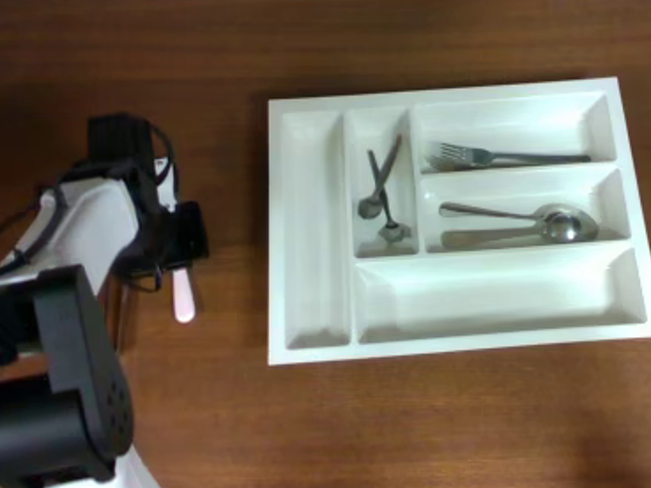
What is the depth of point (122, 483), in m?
0.546
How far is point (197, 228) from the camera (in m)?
0.863
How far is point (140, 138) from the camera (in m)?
0.785
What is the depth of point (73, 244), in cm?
55.4
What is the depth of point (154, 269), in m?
0.850
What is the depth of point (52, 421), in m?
0.483
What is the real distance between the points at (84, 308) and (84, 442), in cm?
8.1
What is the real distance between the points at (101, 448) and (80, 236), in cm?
15.8
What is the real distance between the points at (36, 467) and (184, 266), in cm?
39.7
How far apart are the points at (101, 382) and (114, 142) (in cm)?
32.8
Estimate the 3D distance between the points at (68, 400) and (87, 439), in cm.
2.6
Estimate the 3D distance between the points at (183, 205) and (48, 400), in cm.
40.3
